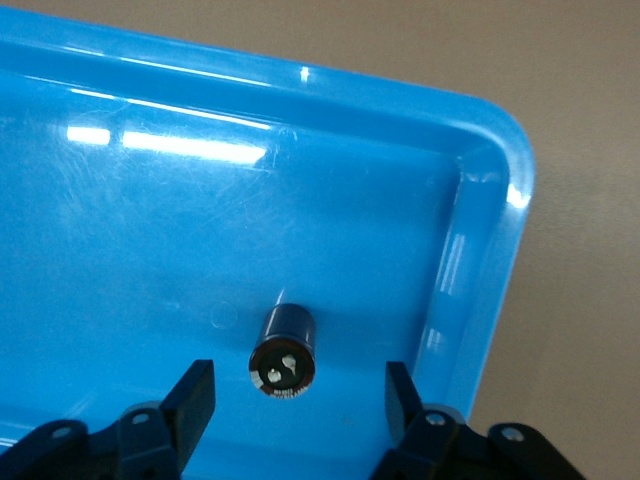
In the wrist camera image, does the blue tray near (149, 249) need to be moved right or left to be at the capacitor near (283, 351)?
right

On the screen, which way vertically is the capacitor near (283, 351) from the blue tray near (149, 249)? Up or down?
down

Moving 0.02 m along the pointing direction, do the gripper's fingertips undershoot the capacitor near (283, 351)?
no

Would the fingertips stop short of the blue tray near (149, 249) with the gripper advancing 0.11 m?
no

